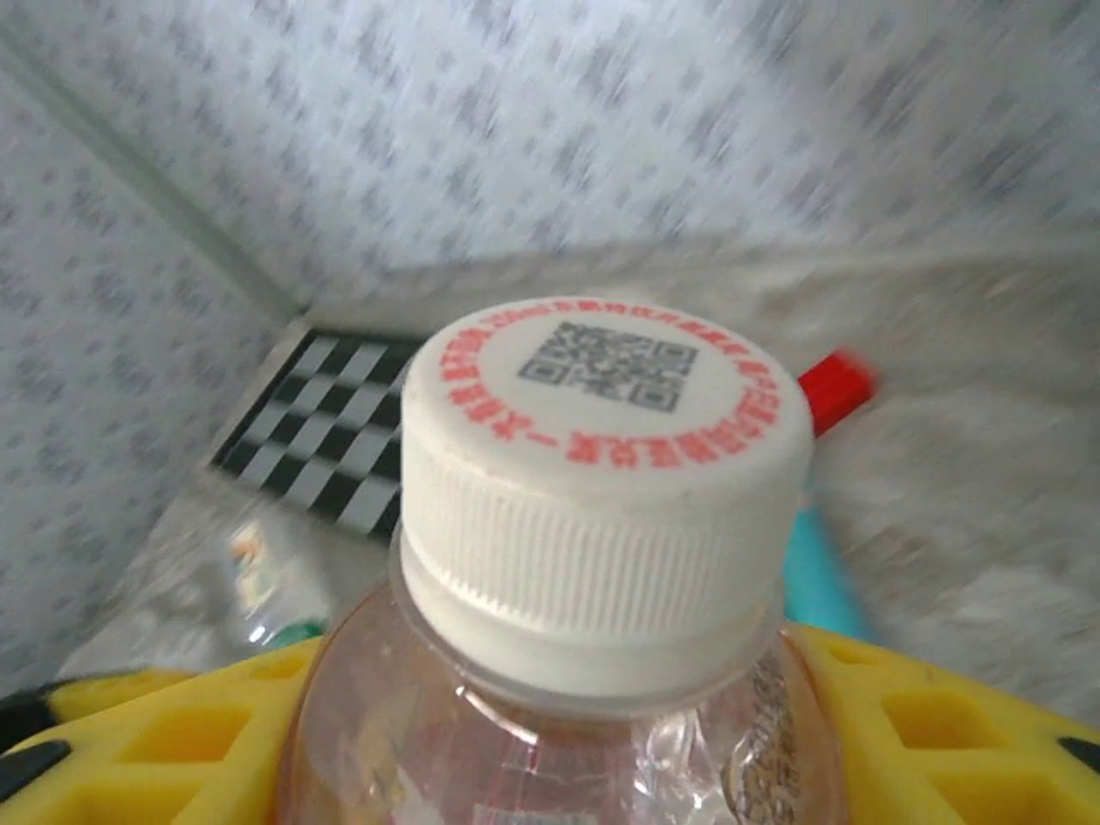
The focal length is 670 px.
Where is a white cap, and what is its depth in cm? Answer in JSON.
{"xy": [605, 454], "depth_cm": 5.9}
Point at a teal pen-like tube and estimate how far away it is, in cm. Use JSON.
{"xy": [822, 602], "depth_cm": 32.4}
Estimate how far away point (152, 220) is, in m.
0.745
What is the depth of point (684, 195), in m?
0.528
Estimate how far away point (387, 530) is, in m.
0.481
